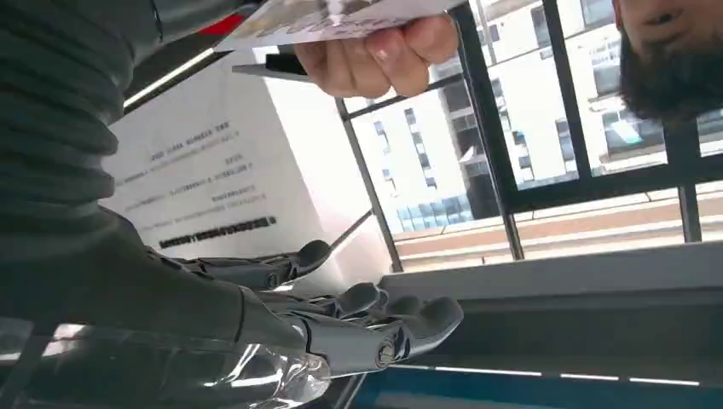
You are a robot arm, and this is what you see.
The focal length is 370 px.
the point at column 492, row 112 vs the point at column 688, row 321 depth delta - 0.71 m
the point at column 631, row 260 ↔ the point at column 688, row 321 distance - 0.44 m
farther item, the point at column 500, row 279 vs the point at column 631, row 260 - The point at column 500, row 279
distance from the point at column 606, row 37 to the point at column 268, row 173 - 2.58 m
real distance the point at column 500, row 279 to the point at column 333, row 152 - 1.75 m
